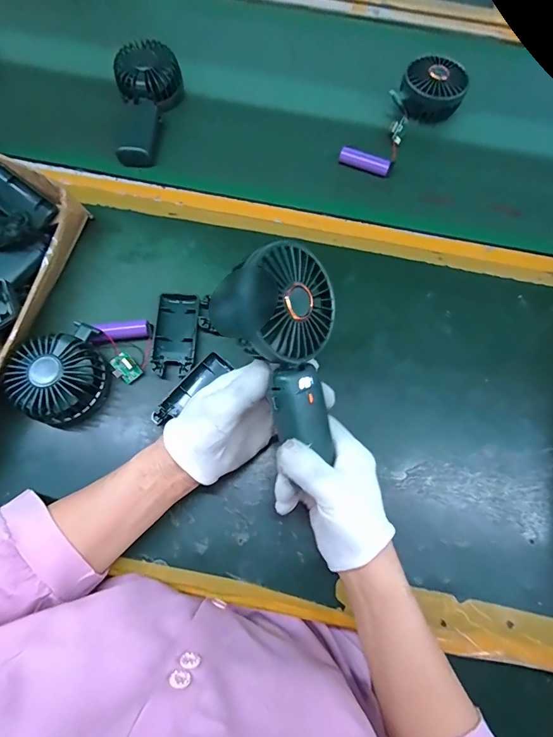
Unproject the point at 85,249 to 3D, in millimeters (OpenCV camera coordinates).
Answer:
(-223, -138, 453)

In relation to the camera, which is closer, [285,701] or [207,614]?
[285,701]

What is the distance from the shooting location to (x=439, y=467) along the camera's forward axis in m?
0.39

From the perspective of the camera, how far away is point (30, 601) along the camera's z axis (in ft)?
0.95

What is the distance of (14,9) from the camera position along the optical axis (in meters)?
0.62

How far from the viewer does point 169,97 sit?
1.735ft

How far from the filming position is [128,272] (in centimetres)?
44.7

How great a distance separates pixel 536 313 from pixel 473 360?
0.10m

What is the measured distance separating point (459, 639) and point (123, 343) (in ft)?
1.41

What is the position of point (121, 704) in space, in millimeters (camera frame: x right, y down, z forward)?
(-85, 185, 214)

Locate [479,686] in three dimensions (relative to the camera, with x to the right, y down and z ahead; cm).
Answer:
(52.5, 82.0, 100.3)

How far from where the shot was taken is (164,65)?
20.59 inches

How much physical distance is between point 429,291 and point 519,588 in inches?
12.35

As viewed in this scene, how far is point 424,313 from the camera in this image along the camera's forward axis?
0.45 m

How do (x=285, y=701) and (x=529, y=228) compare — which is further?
(x=529, y=228)

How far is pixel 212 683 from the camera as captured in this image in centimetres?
23.1

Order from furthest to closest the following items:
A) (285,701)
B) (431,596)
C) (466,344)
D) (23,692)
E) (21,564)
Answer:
(466,344) > (431,596) > (21,564) > (285,701) > (23,692)

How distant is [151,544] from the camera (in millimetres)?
366

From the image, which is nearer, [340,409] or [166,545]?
[166,545]

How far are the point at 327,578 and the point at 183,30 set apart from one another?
76.9 centimetres

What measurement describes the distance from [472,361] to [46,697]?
44.6 centimetres

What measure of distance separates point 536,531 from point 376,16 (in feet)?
2.54

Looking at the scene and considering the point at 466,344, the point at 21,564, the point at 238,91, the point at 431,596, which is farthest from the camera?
the point at 238,91
